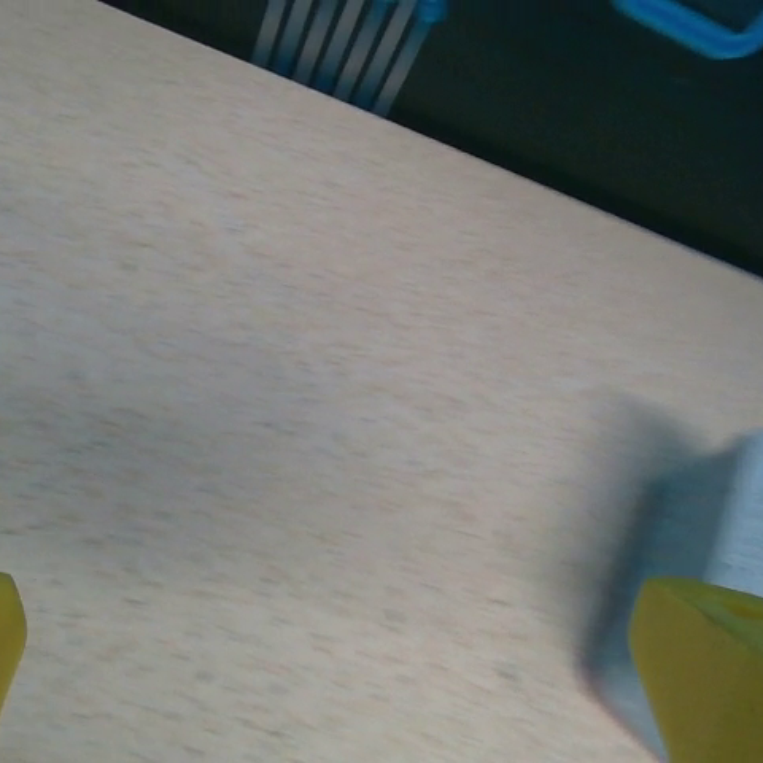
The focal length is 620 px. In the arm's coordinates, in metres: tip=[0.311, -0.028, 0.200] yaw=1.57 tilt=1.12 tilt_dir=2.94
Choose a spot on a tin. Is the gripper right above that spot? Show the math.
Tin: at (744, 517)
Spot straight below the gripper: (138, 726)
Gap right in the picture ≈ 0.273 m
Gap up in the picture ≈ 0.099 m
Picture right, in the arm's axes = (cos(yaw), sin(yaw)) = (cos(1.57), sin(1.57)) = (0.001, 1.000)
Picture up, in the arm's axes = (-sin(yaw), cos(yaw)) = (-1.000, 0.001)
Move = gap right × picture right + gap up × picture up = 0.273 × (0.001, 1.000) + 0.099 × (-1.000, 0.001) = (-0.099, 0.273) m
Target = tip + move = (0.311, -0.028) + (-0.099, 0.273) = (0.212, 0.245) m
Length of the move = √((-0.099)² + 0.273²) = 0.290 m
Lined up (within 0.02 m)? 0.290 ≥ 0.02, so no
